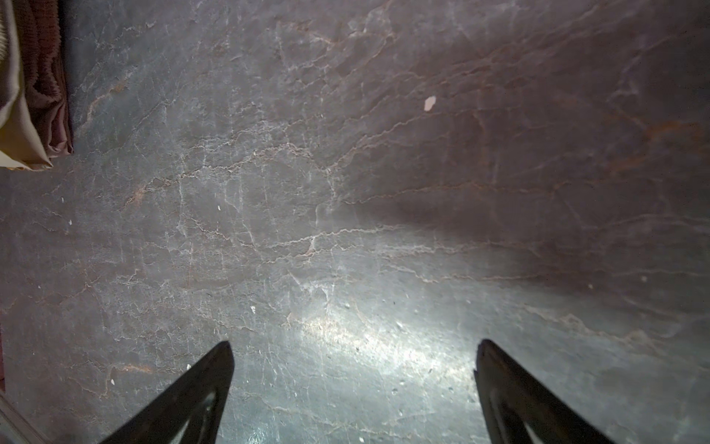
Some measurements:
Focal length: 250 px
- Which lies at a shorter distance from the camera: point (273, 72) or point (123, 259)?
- point (273, 72)
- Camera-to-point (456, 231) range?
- 13.4 cm
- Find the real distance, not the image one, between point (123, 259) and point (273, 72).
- 24.6 cm
